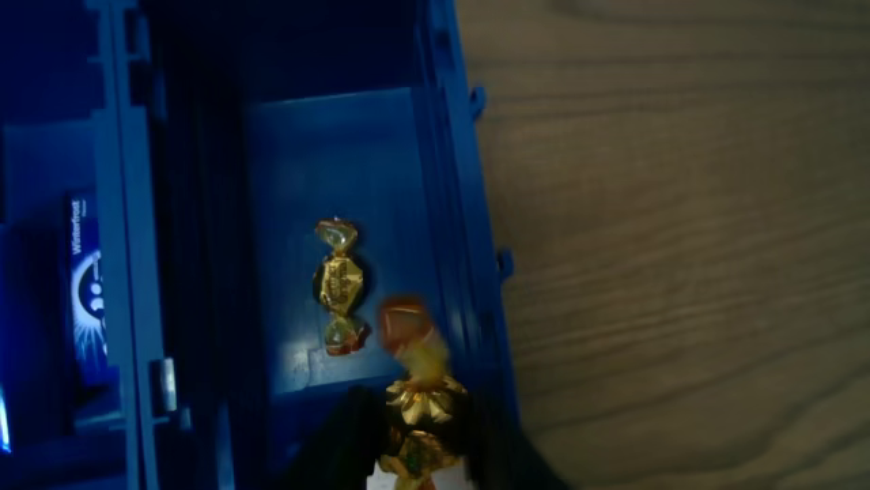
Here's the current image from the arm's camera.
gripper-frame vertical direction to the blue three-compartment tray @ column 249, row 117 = up
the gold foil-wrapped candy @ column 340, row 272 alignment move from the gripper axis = 0.041 m left, then 0.025 m down
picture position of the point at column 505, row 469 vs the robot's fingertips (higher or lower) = lower
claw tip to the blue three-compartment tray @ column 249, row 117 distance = 0.165 m
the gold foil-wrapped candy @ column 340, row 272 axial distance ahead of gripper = 0.088 m
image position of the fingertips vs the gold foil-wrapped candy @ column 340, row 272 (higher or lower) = lower
